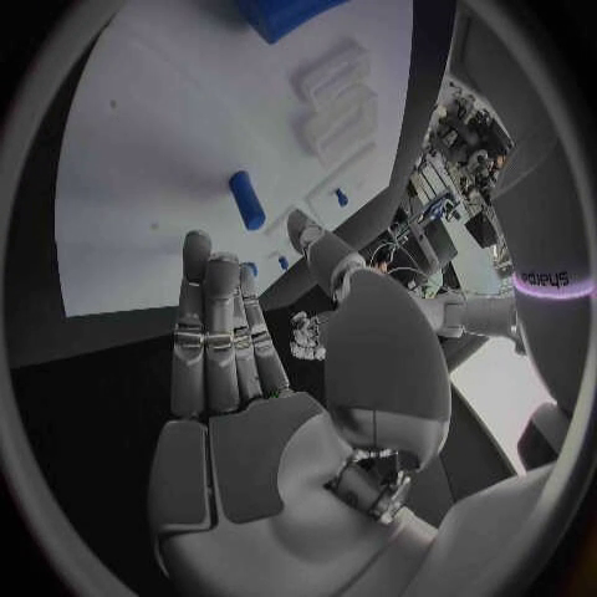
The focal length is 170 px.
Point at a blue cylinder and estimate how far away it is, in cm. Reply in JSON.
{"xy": [248, 200], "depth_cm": 11.0}
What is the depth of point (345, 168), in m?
0.182
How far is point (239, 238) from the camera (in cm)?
19.7
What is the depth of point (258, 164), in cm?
12.7
